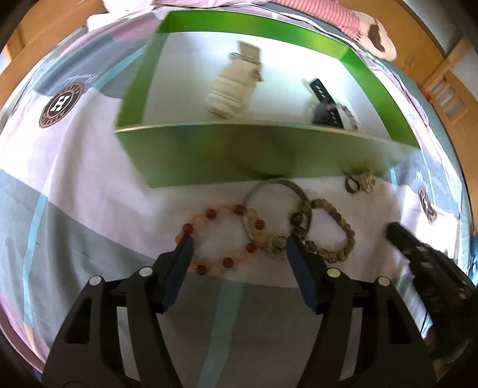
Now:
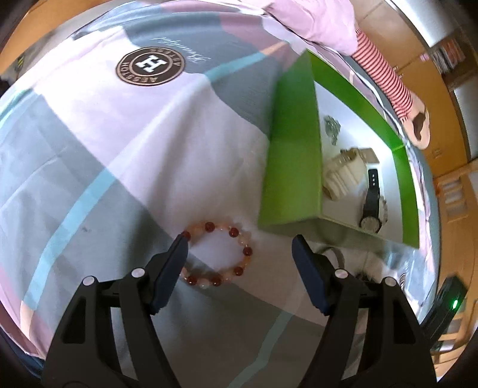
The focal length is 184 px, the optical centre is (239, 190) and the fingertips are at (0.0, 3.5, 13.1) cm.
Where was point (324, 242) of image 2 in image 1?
[260, 178]
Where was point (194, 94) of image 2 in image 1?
[83, 106]
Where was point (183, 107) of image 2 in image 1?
[75, 121]
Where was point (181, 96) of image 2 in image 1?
[74, 114]
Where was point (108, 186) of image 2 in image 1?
[44, 205]
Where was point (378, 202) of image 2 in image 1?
[334, 111]
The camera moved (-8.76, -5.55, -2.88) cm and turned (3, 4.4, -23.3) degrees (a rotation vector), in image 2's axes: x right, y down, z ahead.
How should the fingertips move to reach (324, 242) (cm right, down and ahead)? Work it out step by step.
Match in image 1: (260, 178)
Lens distortion: too large to triangulate
Depth ≈ 17.1 cm
Right of the camera ≈ 8.9 cm
Down from the camera ≈ 5.5 cm
From the fingertips = (right, down, depth) − fingertips = (8.9, 5.5, 17.1) − (0.0, 3.5, 13.1) = (8.9, 2.0, 4.0) cm
Would the fingertips close on that exact spot? no
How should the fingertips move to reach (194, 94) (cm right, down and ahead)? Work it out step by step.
Match in image 1: (83, 106)
Lens distortion: too large to triangulate
Depth ≈ 15.6 cm
Right of the camera ≈ -4.3 cm
Down from the camera ≈ -9.1 cm
From the fingertips = (right, down, depth) − fingertips = (-4.3, -9.1, 15.6) − (0.0, 3.5, 13.1) = (-4.3, -12.6, 2.5) cm
Would the fingertips close on that exact spot? no
